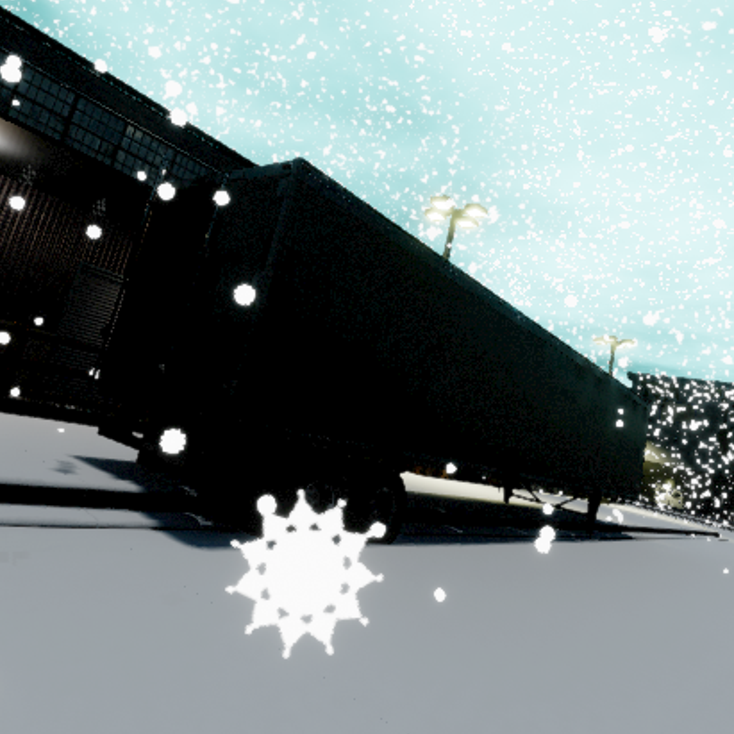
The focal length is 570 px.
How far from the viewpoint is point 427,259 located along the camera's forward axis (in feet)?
25.1

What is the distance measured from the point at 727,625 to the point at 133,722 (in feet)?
25.5

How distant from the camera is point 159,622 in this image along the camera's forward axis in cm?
358

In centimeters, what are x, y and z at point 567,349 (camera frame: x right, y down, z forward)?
(417, -44, 1199)

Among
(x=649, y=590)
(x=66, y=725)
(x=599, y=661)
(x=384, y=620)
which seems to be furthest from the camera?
(x=649, y=590)

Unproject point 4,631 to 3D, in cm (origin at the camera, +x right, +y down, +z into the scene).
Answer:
(-181, 130, 301)

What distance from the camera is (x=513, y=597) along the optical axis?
644 cm

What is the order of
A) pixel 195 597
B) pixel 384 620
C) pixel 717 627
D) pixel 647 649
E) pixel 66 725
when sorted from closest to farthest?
pixel 66 725 → pixel 195 597 → pixel 384 620 → pixel 647 649 → pixel 717 627

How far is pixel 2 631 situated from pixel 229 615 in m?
1.35

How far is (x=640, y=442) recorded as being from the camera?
662 inches

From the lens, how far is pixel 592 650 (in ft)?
16.8

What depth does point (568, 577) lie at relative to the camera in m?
8.40

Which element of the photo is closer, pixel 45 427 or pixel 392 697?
pixel 392 697

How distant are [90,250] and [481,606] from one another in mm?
13983

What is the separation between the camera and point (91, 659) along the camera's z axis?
9.62 feet

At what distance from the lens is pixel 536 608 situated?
6.19 m

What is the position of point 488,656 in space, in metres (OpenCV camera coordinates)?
(0.88, 2.05, 4.41)

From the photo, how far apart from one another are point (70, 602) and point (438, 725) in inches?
86.1

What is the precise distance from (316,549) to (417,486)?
14.1 m

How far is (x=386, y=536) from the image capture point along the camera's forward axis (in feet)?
25.0

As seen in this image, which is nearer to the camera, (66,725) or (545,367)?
(66,725)

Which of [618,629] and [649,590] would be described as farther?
[649,590]

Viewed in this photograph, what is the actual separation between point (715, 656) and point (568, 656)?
218cm
